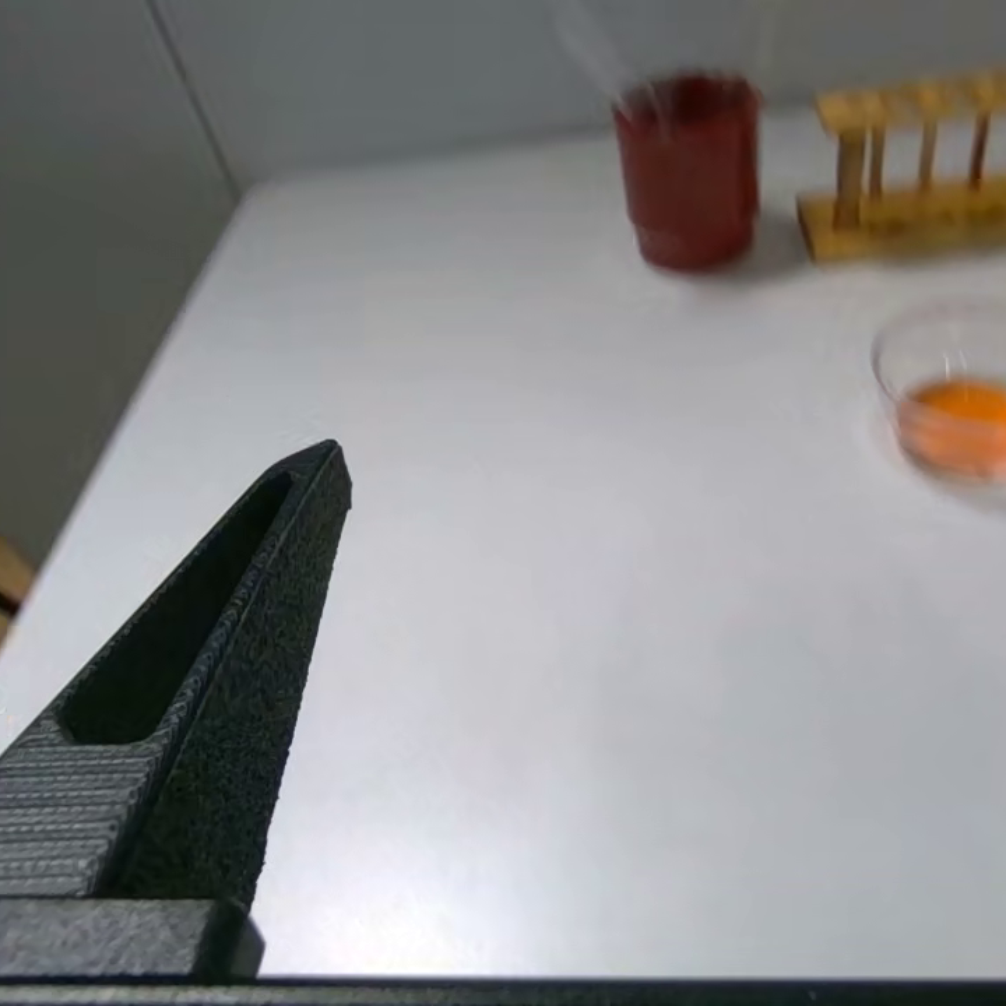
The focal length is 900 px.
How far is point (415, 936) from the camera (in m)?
0.281
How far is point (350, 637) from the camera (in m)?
0.370
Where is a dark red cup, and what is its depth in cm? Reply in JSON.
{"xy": [672, 130], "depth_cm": 46.0}
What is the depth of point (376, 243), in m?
0.595
